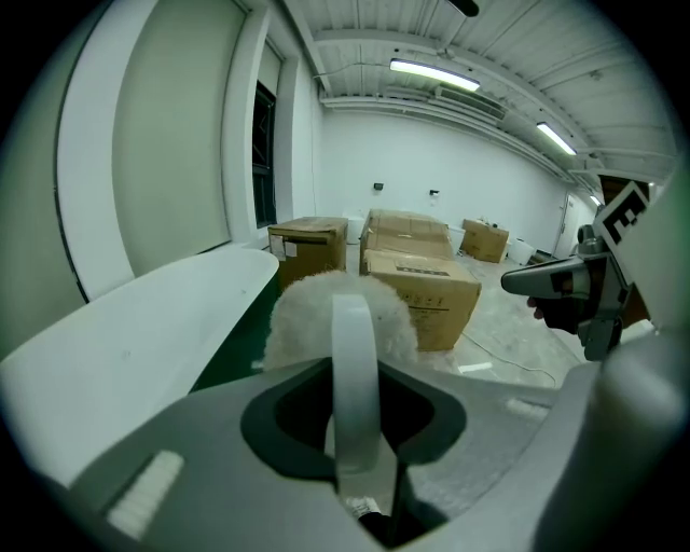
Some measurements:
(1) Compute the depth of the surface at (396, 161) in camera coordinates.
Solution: That's 248.0 centimeters.
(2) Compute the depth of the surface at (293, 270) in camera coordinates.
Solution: That's 107.3 centimeters.
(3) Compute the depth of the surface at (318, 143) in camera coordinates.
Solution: That's 215.0 centimeters.
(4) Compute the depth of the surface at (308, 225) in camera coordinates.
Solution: That's 109.8 centimeters.
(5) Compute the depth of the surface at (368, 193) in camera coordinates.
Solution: That's 277.1 centimeters.
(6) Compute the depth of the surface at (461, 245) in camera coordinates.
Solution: That's 280.3 centimeters.
